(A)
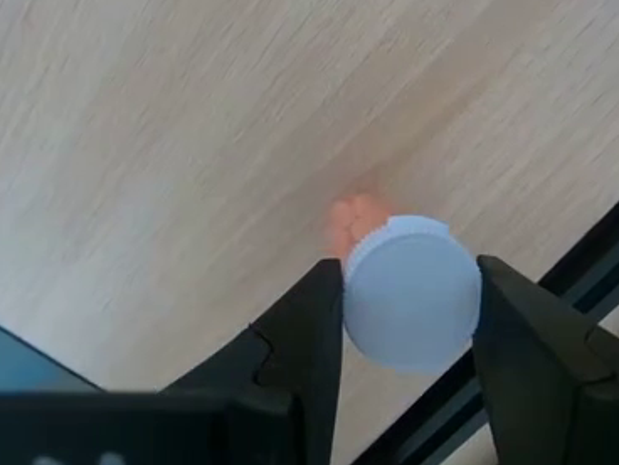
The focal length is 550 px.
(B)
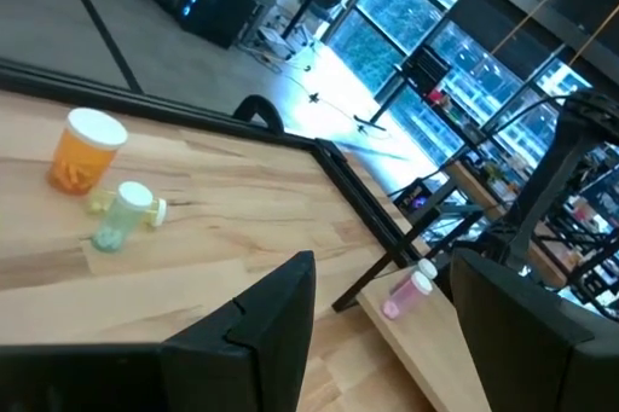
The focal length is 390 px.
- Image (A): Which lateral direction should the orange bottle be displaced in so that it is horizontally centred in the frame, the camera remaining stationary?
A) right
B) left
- B
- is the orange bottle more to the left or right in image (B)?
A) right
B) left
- B
